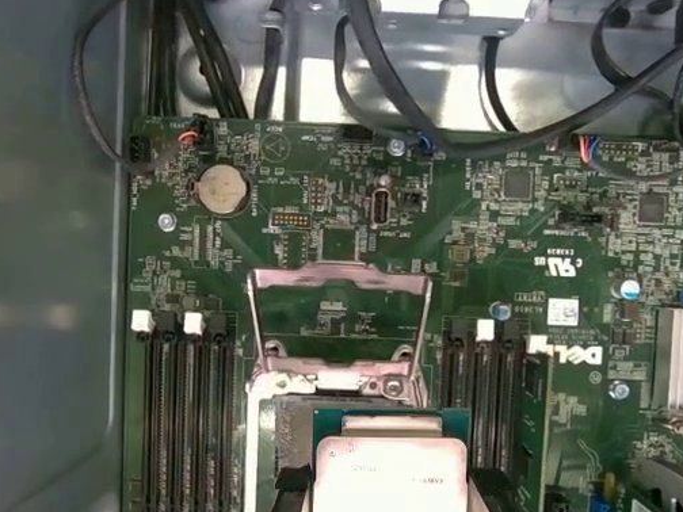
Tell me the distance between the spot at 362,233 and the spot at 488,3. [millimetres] 106 millimetres or so.
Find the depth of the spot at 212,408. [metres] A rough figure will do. Roughly 0.23 metres from the viewpoint.
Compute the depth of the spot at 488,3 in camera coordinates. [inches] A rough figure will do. Close to 6 inches.
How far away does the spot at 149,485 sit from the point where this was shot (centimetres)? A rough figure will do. Maybe 23 centimetres.
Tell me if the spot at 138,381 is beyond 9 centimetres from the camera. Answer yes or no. Yes
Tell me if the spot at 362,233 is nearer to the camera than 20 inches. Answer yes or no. Yes
